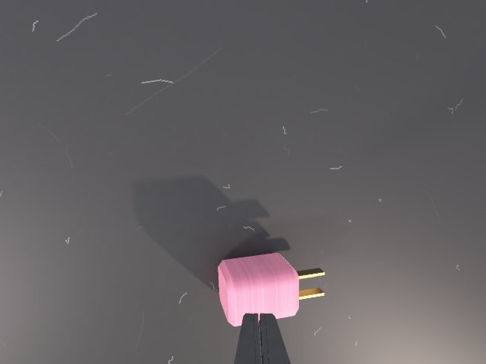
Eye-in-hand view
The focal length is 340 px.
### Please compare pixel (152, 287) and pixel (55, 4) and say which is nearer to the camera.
pixel (55, 4)

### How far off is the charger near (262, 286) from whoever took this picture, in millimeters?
174

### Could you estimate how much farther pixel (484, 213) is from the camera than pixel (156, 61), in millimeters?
72

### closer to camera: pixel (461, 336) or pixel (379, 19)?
pixel (379, 19)

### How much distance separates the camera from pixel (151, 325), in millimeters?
197

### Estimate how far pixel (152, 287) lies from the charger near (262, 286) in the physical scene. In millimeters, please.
66

